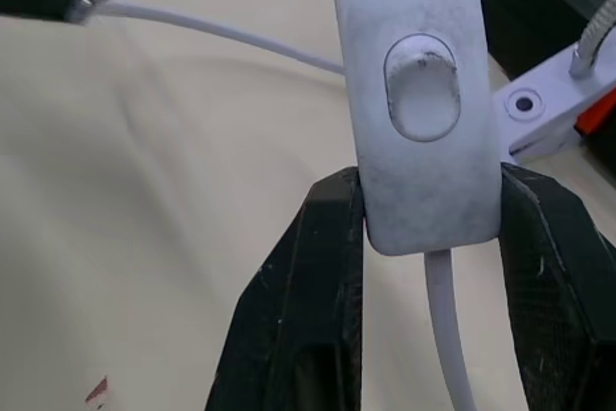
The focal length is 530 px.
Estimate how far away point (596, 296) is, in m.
0.06
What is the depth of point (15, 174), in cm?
18.1
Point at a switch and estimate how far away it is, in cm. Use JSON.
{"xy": [421, 73], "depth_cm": 8.5}
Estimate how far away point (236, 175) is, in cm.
21.2
